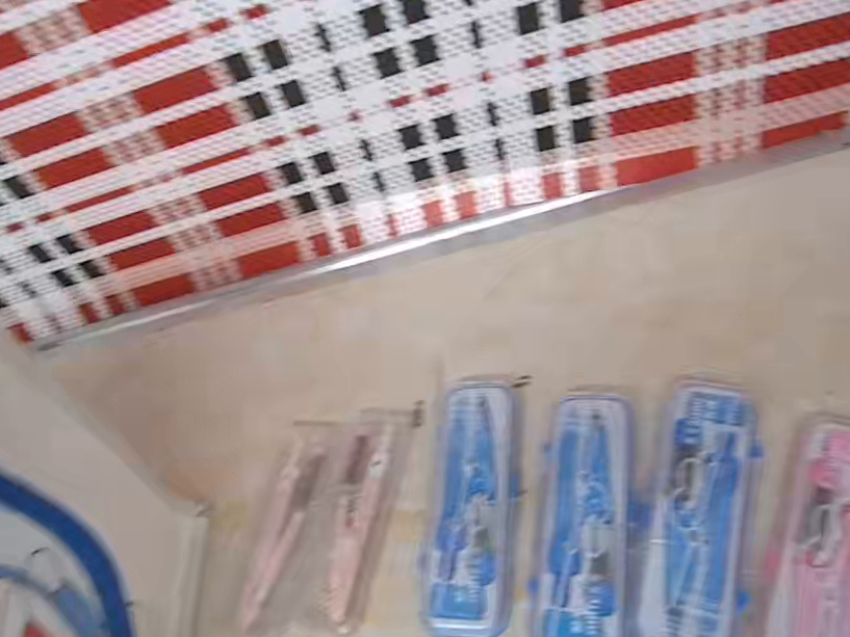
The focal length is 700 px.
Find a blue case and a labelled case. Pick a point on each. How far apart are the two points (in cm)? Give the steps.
Blue case: pixel (470, 534), depth ≈ 43.0 cm
Labelled case: pixel (588, 452), depth ≈ 43.6 cm
Offset in the image plane ≈ 8.7 cm
Depth offset = 43.6 - 43.0 = 0.6 cm
Straight-line distance = √(offset in the image plane² + depth offset²) = √(8.7² + 0.6²) = 8.7 cm
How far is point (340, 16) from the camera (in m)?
0.508
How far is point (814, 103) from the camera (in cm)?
56.2
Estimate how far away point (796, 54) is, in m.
0.535
